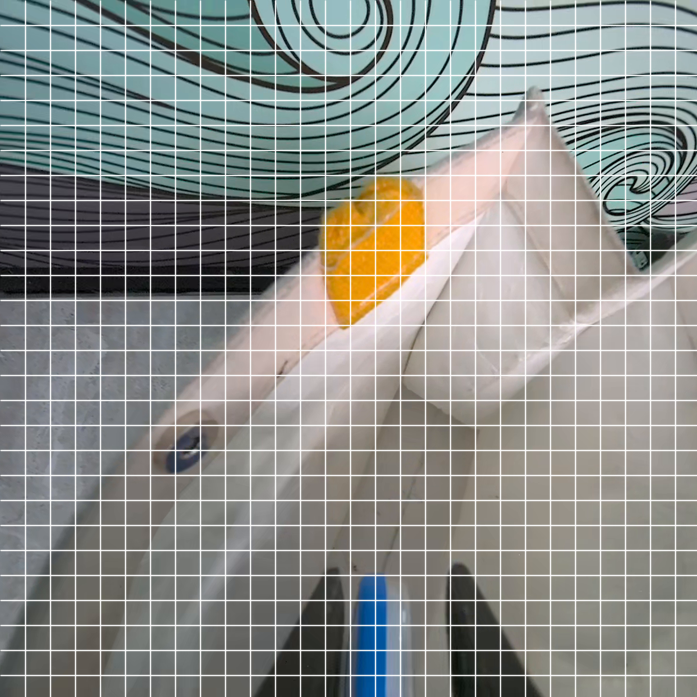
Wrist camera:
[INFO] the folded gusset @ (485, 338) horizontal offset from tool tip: right: 1.7 inches
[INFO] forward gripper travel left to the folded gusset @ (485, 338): 4.4 inches
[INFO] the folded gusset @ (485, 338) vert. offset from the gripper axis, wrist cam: up: 0.4 inches
